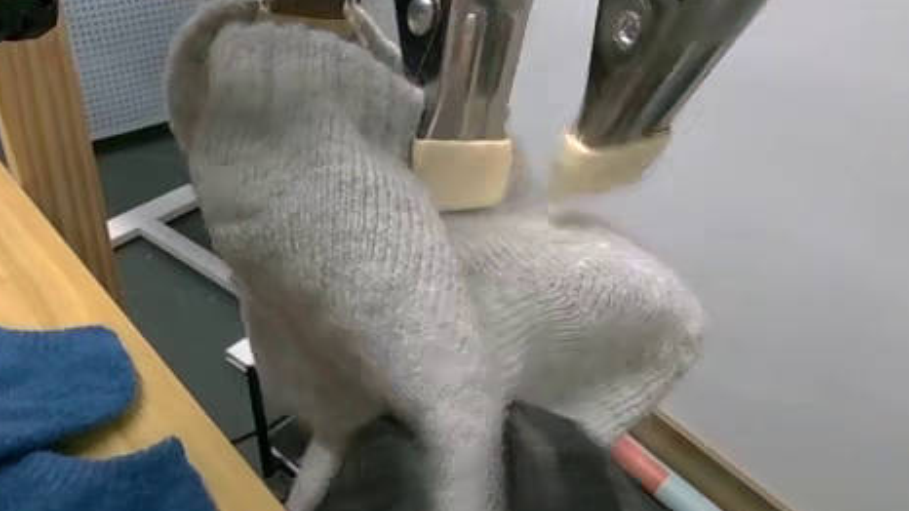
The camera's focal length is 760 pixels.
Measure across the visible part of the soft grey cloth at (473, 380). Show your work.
Physical size ≈ 6.3 cm
Endpoints: (314, 429), (696, 312)
Size in the image = sqrt((696 - 314)^2 + (429 - 312)^2) = 400 px
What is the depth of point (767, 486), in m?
1.013
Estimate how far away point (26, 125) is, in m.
0.425
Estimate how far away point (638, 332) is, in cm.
11.4
